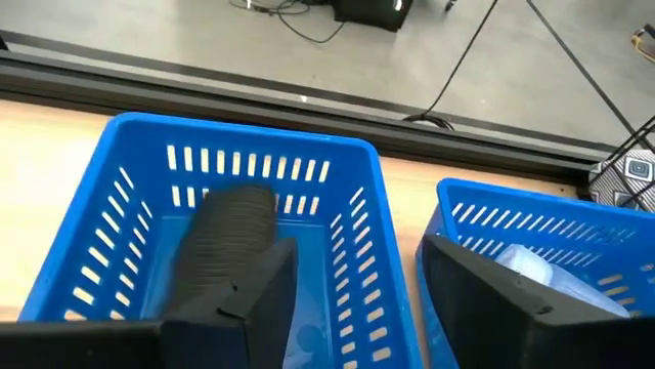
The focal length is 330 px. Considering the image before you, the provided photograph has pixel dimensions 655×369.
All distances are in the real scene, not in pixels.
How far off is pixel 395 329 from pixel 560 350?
0.07 m

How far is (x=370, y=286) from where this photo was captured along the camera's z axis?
0.13 meters

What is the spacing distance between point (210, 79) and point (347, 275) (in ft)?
4.39

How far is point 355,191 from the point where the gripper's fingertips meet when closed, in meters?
0.05

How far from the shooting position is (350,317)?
147 millimetres

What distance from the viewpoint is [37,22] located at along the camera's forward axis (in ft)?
4.19

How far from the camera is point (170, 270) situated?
0.15 metres

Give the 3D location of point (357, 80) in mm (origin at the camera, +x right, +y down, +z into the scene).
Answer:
(128, -501, 1548)

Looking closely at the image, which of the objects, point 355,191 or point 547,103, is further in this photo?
point 547,103

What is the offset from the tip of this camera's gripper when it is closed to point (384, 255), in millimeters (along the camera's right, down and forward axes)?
(11, 7, 19)

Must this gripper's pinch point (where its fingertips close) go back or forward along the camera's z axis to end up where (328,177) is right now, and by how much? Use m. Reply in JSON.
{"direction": "forward", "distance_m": 0.056}

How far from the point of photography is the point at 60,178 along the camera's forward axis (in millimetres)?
166

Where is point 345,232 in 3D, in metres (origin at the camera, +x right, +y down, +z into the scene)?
(0.008, 0.022, 0.165)

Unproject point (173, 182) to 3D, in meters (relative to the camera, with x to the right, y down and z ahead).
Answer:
(-0.074, -0.002, 0.157)

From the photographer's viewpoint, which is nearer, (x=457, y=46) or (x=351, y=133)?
(x=351, y=133)

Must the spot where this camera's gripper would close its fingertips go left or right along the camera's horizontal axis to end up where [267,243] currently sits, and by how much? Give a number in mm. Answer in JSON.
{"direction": "left", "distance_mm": 38}

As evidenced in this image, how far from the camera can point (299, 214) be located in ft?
0.60

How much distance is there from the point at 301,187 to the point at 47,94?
15.5 cm

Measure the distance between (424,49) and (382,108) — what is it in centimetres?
66.8

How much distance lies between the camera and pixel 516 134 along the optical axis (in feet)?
5.16

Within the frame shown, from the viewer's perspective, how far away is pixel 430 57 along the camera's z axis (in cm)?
183.7

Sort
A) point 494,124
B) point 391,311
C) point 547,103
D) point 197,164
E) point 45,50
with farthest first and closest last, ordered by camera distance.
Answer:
point 547,103 > point 494,124 > point 45,50 > point 197,164 > point 391,311

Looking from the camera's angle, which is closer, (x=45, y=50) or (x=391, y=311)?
(x=391, y=311)

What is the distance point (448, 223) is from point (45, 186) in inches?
7.63

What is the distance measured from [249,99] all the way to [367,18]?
1.84m

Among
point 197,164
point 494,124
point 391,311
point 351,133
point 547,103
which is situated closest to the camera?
point 391,311

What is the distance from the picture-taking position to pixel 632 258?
189 mm
